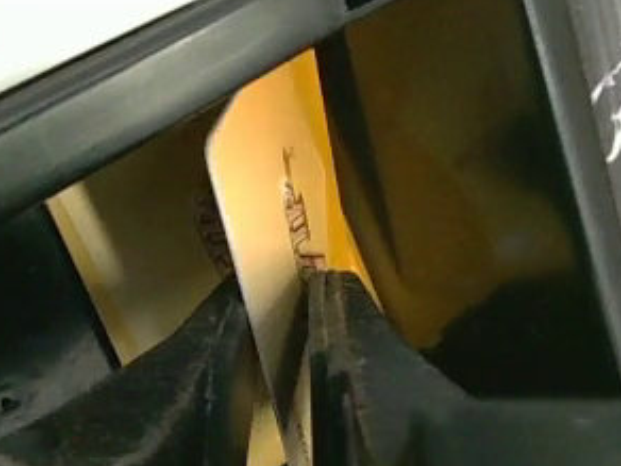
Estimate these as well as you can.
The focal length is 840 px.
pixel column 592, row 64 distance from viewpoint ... 24.2 cm
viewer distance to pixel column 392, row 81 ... 14.9 cm
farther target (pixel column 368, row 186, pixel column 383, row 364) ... Pixel column 368, row 186
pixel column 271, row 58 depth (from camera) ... 9.6 cm
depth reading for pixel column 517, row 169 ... 13.6 cm
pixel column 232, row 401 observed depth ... 11.6 cm
